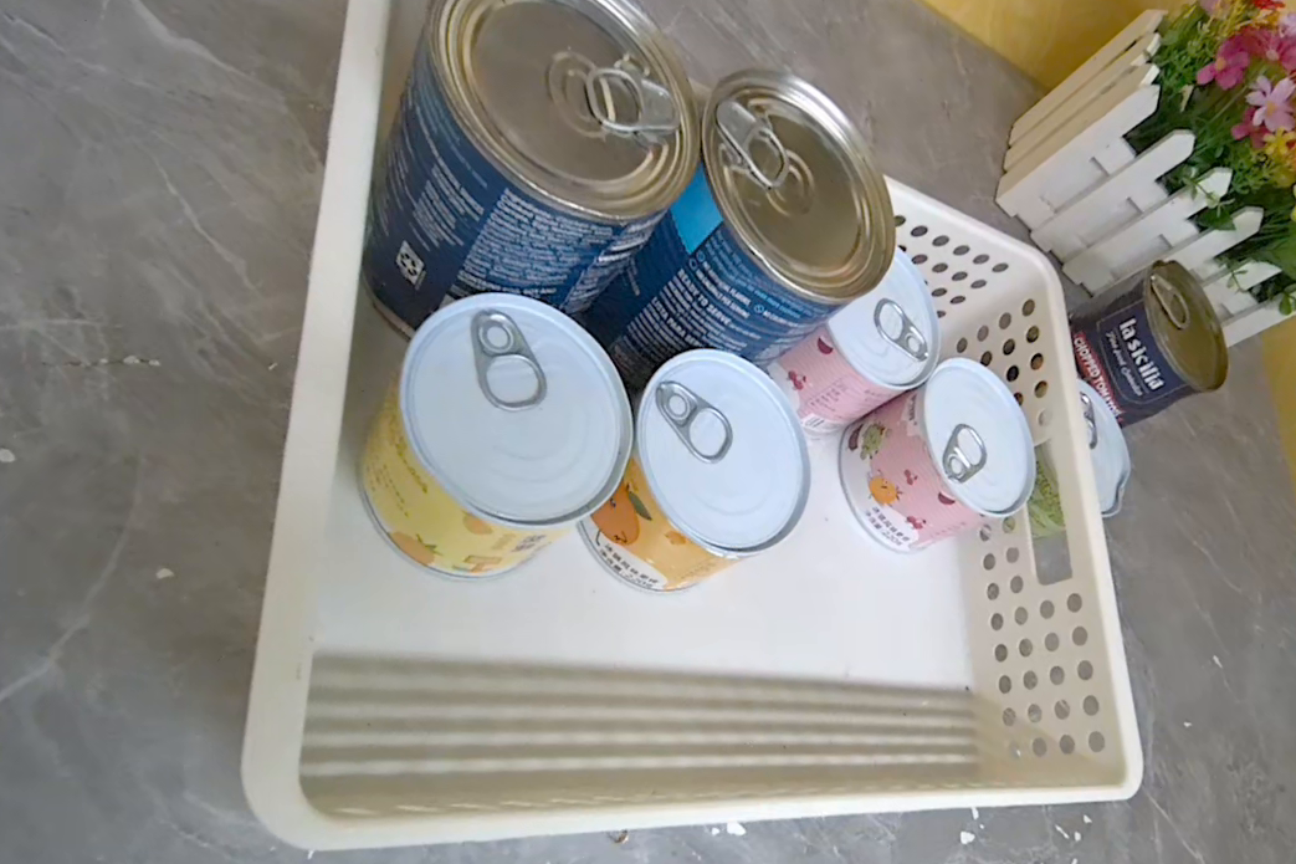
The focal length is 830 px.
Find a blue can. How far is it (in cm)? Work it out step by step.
Position in the image: (538, 157)
Opposite edges: (396, 114), (668, 205)
Size in pixels = √((668 − 396)² + (205 − 114)²) = 287 px
Physical size ≈ 8.1 cm
Distance = focal length × physical size / size in pixels = 830 × 8.1 / 287 = 23.4 cm
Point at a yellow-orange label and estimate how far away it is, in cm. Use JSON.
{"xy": [464, 546], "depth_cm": 27.3}
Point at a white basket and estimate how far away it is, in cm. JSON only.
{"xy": [845, 680], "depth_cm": 39.1}
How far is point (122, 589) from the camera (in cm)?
24.6
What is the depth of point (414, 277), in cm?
28.0
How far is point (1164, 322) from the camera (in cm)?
44.1
